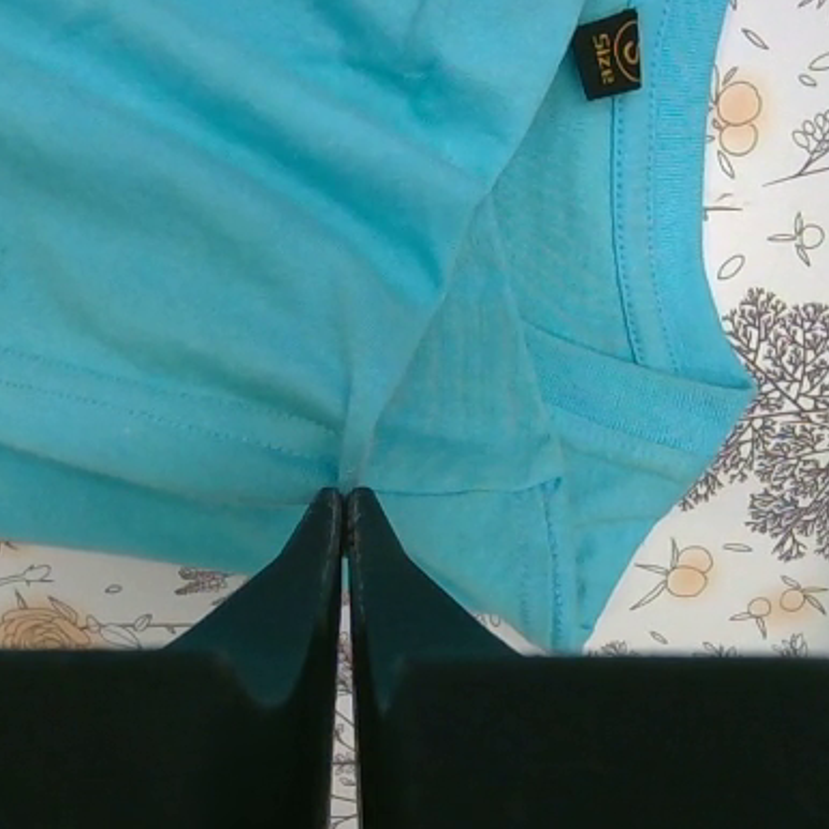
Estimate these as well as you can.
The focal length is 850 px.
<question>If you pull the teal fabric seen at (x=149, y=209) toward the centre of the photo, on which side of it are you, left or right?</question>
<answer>right</answer>
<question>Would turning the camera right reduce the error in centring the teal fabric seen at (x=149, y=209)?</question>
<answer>no</answer>
